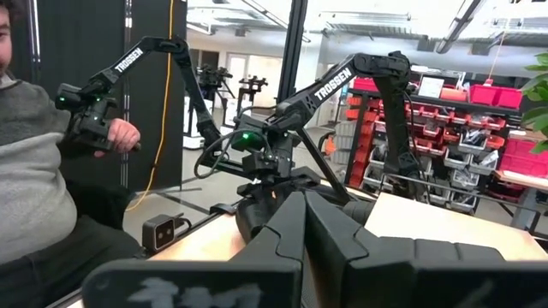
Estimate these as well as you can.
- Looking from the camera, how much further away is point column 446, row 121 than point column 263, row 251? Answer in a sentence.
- From the viewpoint, point column 446, row 121 is farther than point column 263, row 251 by approximately 176 cm.
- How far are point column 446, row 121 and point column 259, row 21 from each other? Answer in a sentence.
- Point column 446, row 121 and point column 259, row 21 are 316 cm apart.
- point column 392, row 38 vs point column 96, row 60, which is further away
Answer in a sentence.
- Checking point column 392, row 38 against point column 96, row 60, the farther from the camera turns out to be point column 392, row 38.
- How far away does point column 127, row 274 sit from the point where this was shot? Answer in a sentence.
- Point column 127, row 274 has a depth from the camera of 3 cm.
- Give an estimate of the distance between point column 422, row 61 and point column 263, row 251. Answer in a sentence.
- Point column 422, row 61 and point column 263, row 251 sit about 445 cm from each other.
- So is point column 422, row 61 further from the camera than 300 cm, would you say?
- yes
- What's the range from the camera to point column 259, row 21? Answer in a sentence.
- The image puts point column 259, row 21 at a depth of 406 cm.
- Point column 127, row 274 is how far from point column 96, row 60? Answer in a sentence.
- Measured in 3D, the distance from point column 96, row 60 to point column 127, row 274 is 207 cm.
